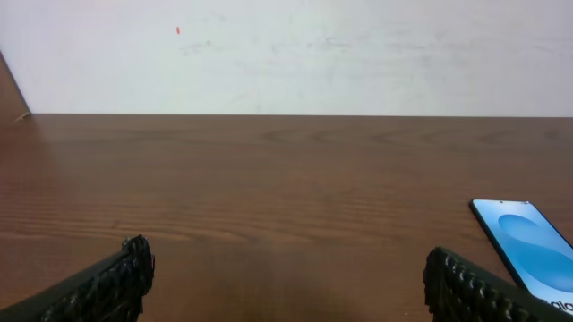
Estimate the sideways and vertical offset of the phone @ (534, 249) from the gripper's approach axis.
right by 256mm / down by 142mm

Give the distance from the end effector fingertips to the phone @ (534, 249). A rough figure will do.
around 333mm

